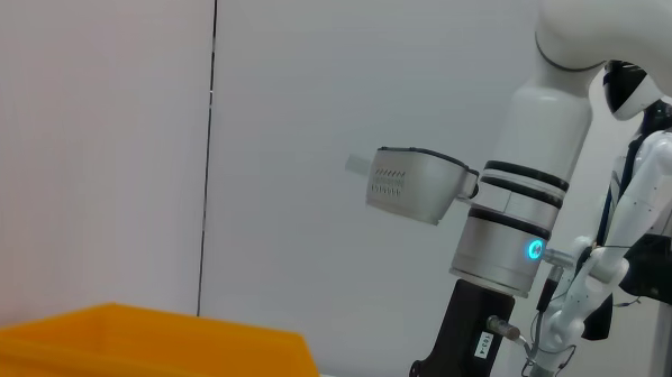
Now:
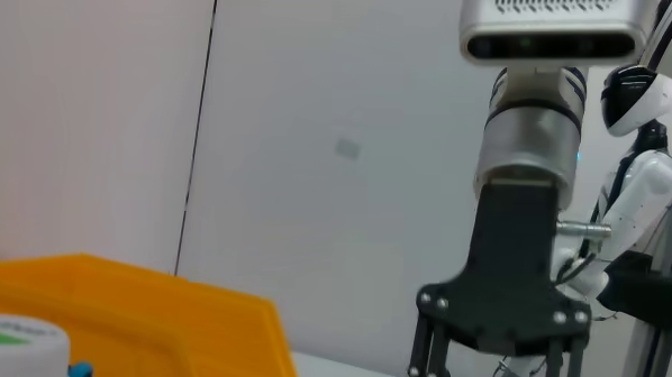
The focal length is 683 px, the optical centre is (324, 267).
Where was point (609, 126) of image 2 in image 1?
[614, 111]
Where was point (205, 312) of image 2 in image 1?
[236, 352]
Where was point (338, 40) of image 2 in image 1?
[339, 62]
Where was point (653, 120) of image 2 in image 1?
[658, 101]
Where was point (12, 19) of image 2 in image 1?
[20, 81]
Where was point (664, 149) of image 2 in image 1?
out of view
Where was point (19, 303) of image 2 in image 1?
[55, 366]
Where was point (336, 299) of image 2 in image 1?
[361, 318]
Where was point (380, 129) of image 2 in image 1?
[389, 146]
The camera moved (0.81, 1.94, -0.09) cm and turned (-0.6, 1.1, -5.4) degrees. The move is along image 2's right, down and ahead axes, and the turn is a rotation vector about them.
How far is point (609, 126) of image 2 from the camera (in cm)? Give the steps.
Same point in image 1: (614, 111)
Lens distortion: small
Without the rotation = (614, 111) rotated by (0.6, -1.1, 5.4) degrees = (613, 132)
Disparity in y = 132 - 126 = 6 px, too small to triangulate
Estimated depth: about 201.9 cm
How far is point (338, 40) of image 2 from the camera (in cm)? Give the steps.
Same point in image 1: (339, 62)
Lens distortion: small
Without the rotation = (339, 62) rotated by (0.6, -1.1, 5.4) degrees = (346, 56)
Disparity in y = 56 - 40 = 16 px
Pixels from centre = 56 - 267 = -211 px
Depth = (focal length * move down - pixels from centre * move ahead) / disparity = (683 * 1.94 - (-211) * (-0.09)) / 16 = (1325.02 - 18.99) / 16 = 1306.03 / 16 = 81.6 cm
